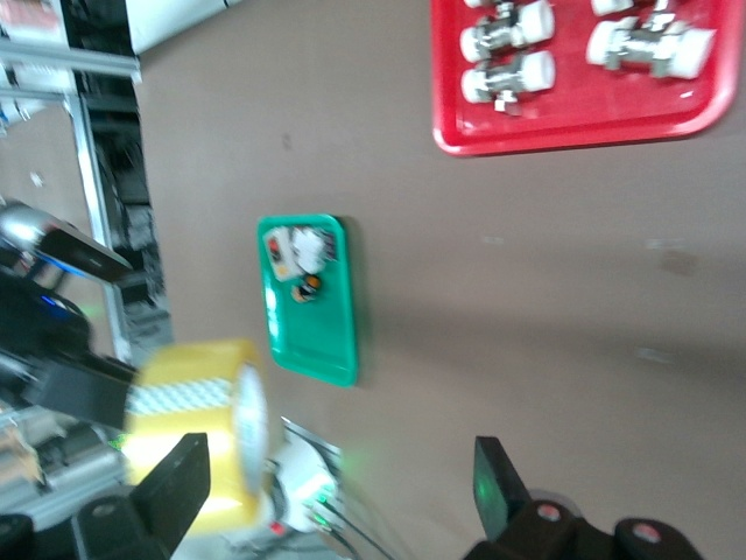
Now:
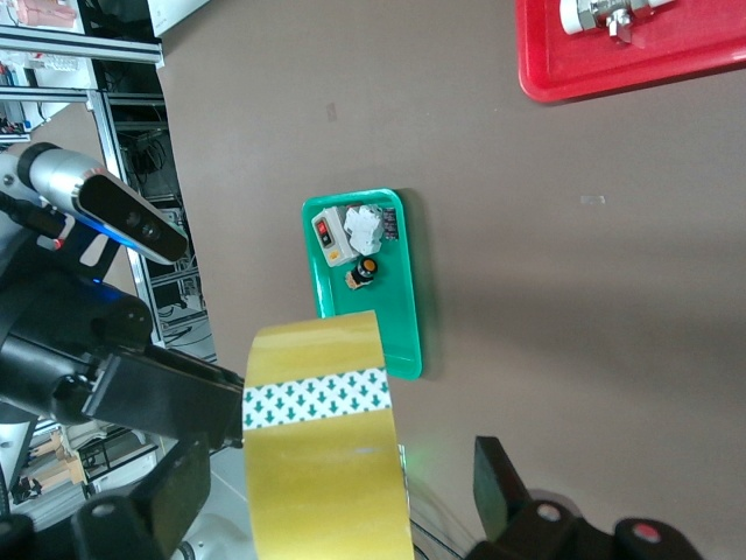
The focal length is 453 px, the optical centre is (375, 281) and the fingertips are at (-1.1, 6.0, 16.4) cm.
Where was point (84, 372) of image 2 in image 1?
[34, 374]
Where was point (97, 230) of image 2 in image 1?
[51, 263]
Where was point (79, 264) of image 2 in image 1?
[36, 286]
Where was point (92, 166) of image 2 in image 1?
[49, 219]
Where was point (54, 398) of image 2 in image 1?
[11, 392]
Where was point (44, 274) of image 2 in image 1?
[8, 293]
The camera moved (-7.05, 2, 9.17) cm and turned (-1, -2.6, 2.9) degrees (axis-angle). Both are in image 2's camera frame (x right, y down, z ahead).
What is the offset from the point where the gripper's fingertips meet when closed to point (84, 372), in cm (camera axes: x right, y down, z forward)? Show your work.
Match in image 1: (34, 374)
Lens distortion: small, but the point shifts too little to triangulate reliably
Depth: about 19.5 cm
Right of the camera: about -12.7 cm
Down from the camera: about 4.0 cm
Offset = (right, down, depth) - fingertips = (-12.7, 4.0, 19.5) - (-1.1, 6.0, 16.4) = (-11.6, -2.0, 3.1) cm
Between the fingers? no
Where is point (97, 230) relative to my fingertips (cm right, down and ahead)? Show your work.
Match in image 1: (51, 263)
Lens distortion: small
Without the rotation = (51, 263) rotated by (1, 2.6, -2.9) degrees = (80, 271)
Parallax in y = 271 - 230 = 41 px
Pixels from centre = 271 - 281 = -10 px
Depth = (focal length * move down - pixels from centre * move ahead) / parallax = (453 * 2 - (-10) * 9.17) / 41 = (906 - (-91.7)) / 41 = 997.7 / 41 = 24.3 cm
Right of the camera: about -15.1 cm
Down from the camera: about -2.8 cm
Offset = (right, down, depth) - fingertips = (-15.1, -2.8, 24.3) - (-1.1, 6.0, 16.4) = (-14.0, -8.8, 7.9) cm
Between the fingers? no
